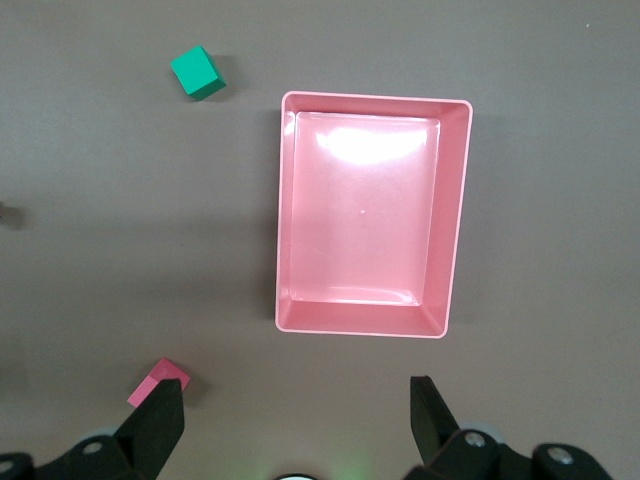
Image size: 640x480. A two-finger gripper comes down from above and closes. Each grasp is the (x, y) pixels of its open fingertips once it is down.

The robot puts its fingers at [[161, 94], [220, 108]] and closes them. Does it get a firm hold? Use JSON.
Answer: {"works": false, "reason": "slips"}

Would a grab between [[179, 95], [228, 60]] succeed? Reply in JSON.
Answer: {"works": true}

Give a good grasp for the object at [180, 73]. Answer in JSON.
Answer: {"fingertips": [[180, 87], [223, 63]]}

